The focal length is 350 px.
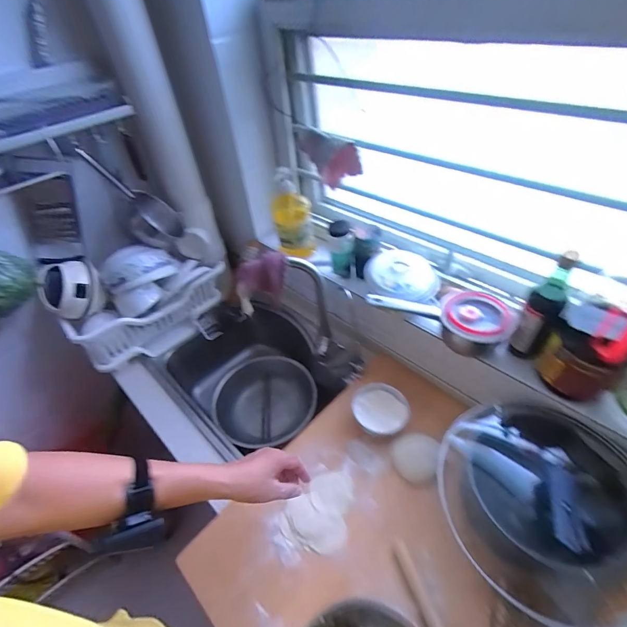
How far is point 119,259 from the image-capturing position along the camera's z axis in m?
0.94

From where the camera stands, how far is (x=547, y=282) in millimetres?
634

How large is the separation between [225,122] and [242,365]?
73.2cm

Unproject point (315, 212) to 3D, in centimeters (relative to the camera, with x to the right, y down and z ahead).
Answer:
(0.5, -31.0, 107.1)

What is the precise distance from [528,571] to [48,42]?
4.947ft

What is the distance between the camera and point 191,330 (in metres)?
1.11

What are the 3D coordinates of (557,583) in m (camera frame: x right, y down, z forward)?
(0.382, 0.422, 0.557)

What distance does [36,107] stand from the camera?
0.79m

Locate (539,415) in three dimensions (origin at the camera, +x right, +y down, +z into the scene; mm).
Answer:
(420, 189, 659)

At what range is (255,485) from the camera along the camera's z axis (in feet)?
1.73

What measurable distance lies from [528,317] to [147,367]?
99.4cm

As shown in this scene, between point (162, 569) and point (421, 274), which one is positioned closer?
point (421, 274)

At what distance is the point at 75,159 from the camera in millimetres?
885

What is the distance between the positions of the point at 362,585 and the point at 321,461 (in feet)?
0.73

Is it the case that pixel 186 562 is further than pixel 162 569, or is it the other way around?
pixel 162 569

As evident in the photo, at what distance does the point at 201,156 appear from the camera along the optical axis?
1.09 metres

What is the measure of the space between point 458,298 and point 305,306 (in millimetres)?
457

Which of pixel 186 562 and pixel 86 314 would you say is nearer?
pixel 186 562

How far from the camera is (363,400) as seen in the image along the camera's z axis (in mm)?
807

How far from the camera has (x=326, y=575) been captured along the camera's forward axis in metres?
0.63

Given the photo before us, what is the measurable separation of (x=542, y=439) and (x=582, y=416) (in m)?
0.08

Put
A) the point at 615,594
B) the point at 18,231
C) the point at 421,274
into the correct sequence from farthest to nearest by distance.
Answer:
the point at 18,231 > the point at 421,274 > the point at 615,594

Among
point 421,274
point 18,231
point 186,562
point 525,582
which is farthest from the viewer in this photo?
point 18,231
